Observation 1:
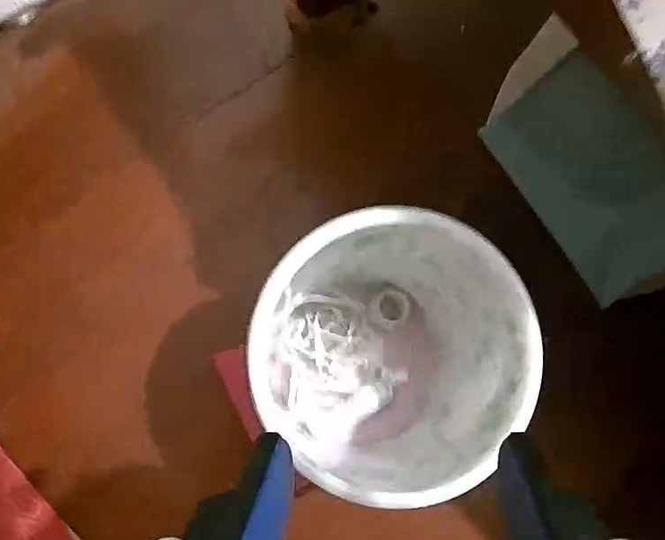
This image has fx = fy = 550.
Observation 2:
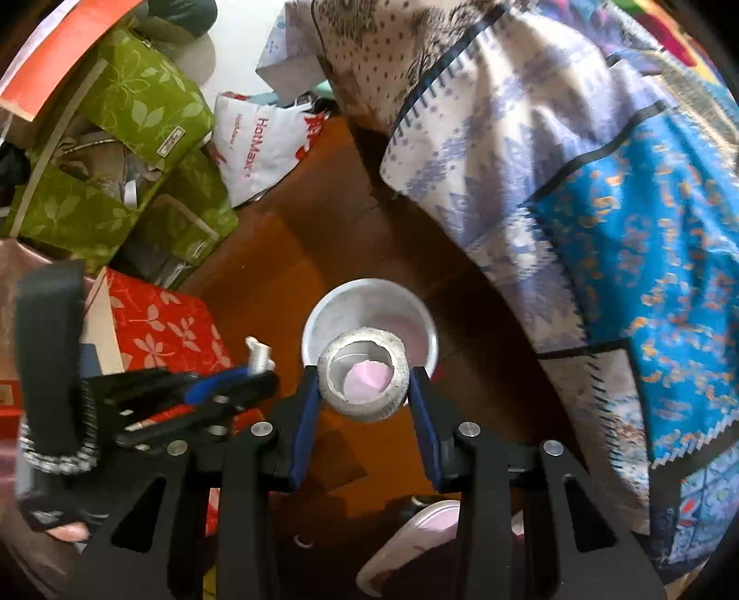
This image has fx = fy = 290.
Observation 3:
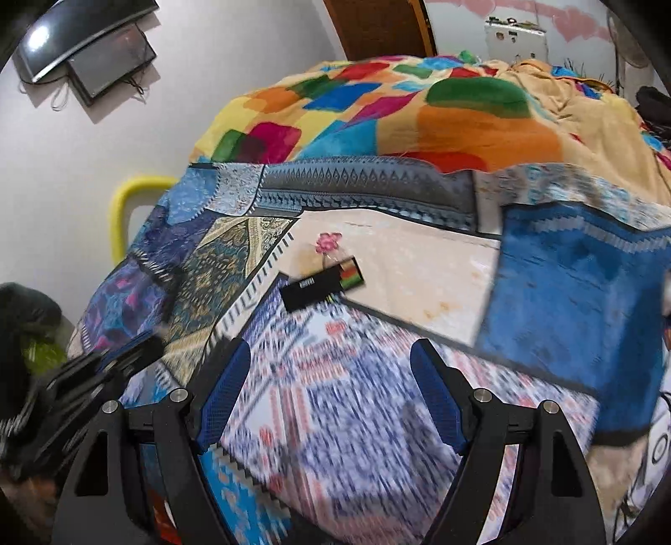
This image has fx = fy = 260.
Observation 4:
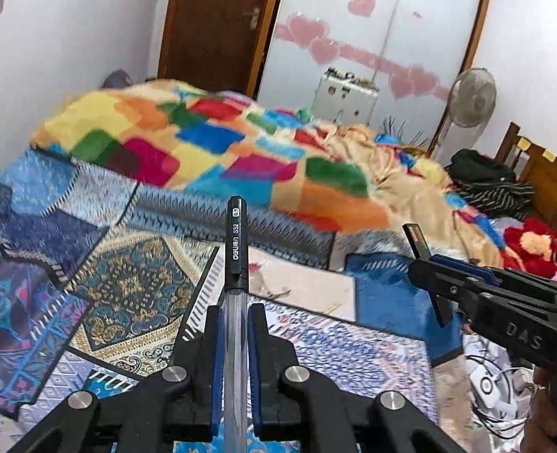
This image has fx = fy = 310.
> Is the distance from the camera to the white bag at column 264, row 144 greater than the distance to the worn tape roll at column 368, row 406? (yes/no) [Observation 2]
Yes.
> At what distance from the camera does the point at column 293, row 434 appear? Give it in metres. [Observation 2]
0.077 metres.
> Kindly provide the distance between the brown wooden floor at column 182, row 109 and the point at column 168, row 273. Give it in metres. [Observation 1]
0.170 metres.
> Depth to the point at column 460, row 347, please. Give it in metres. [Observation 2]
0.525 metres.
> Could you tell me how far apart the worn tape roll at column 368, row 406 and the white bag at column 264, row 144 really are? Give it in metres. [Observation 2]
0.717 metres.
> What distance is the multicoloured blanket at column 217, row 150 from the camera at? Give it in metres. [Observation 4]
0.685 metres.
